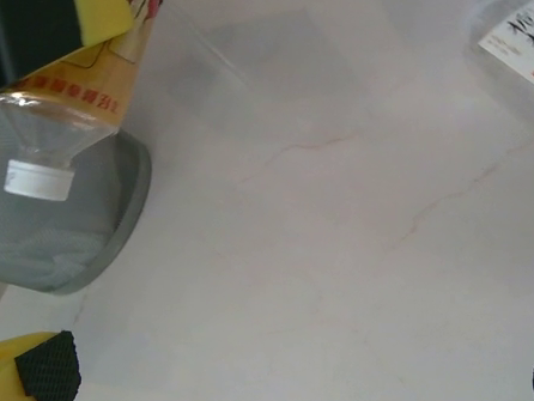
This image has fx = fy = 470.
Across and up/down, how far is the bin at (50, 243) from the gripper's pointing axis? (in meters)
0.252 meters left, 0.185 meters down.
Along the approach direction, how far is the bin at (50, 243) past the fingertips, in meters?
About 0.320 meters.
